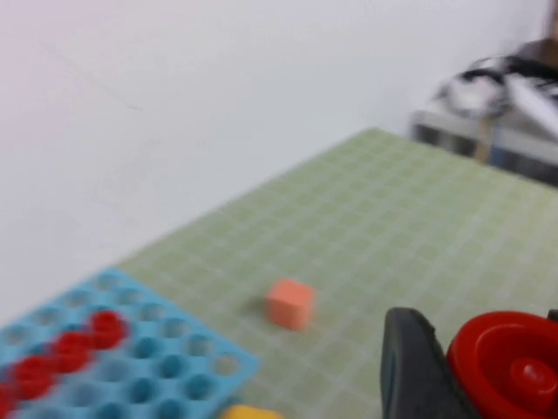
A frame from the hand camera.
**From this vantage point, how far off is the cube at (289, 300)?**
550 mm

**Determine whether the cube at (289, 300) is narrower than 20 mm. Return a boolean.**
False

